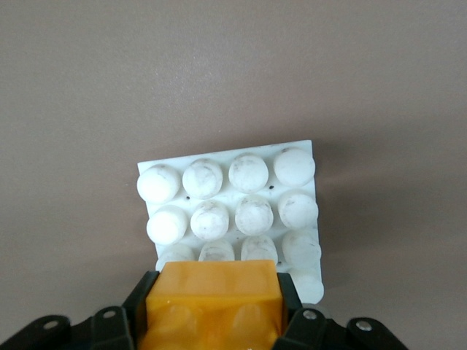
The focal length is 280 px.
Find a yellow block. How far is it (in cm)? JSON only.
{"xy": [206, 305], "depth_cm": 12.1}
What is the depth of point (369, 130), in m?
0.207
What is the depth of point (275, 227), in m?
0.216
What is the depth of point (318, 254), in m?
0.207
